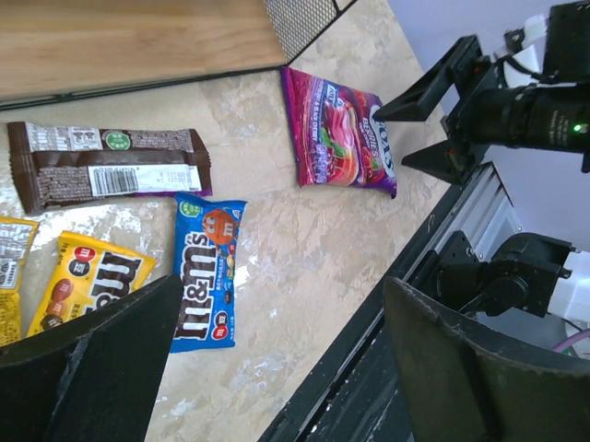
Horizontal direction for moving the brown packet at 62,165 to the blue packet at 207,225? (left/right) right
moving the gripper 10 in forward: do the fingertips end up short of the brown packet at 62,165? no
